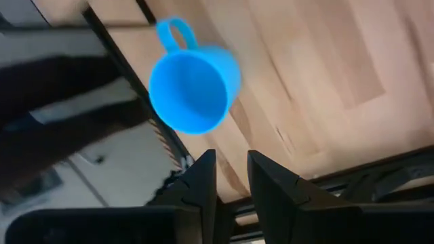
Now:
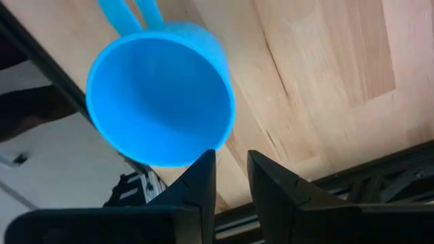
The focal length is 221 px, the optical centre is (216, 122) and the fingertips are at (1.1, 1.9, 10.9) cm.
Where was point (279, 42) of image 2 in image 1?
[280, 58]
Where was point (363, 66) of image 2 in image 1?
[350, 75]
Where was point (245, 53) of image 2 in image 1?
[255, 66]
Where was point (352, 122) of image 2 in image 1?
[349, 122]
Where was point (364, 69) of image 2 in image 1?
[352, 77]
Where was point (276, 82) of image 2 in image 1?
[280, 89]
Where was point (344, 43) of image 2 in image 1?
[331, 57]
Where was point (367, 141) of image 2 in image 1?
[367, 141]
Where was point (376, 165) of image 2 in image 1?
[379, 164]
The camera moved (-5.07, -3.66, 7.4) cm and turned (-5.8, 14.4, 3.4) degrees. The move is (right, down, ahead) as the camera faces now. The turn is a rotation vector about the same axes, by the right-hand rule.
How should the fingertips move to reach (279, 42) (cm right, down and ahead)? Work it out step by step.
Same point in image 1: (280, 58)
Lens distortion: small
With the camera's turn undone = (280, 58) rotated by (5.8, -14.4, -3.4) degrees = (219, 34)
Parallax in x = 219 − 279 = -60 px
Pixels from centre = 219 − 216 = 3 px
Depth = (focal length × move right − pixels from centre × move ahead) ÷ parallax = (221 × (-5.07) − 3 × 7.4) ÷ (-60) = (-1120.47 − 22.2) ÷ (-60) = -1142.67 ÷ (-60) = 19.0 cm
Right of the camera = (x − centre x) × depth ÷ focal length = (279 − 216) × 19.0 ÷ 221 = 5.4 cm
Down from the camera = (y − centre y) × depth ÷ focal length = (42 − 122) × 19.0 ÷ 221 = -6.9 cm
From the fingertips = (right, down, depth) − fingertips = (5.4, -6.9, 19.0) − (1.1, 1.9, 10.9) = (4.3, -8.8, 8.1) cm
Between the fingers? no
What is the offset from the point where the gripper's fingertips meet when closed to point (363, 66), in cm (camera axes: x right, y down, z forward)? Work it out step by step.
Same point in image 1: (350, 75)
Lens distortion: small
With the camera's turn undone = (350, 75) rotated by (5.8, -14.4, -3.4) degrees = (282, 52)
Parallax in x = 282 − 363 = -81 px
Pixels from centre = 282 − 216 = 66 px
Depth = (focal length × move right − pixels from centre × move ahead) ÷ parallax = (221 × (-5.07) − 66 × 7.4) ÷ (-81) = (-1120.47 − 488.4) ÷ (-81) = -1608.87 ÷ (-81) = 19.9 cm
Right of the camera ≈ 13.4 cm
Down from the camera ≈ -5.1 cm
From the fingertips = (right, down, depth) − fingertips = (13.4, -5.1, 19.9) − (1.1, 1.9, 10.9) = (12.3, -7.0, 9.0) cm
Between the fingers? no
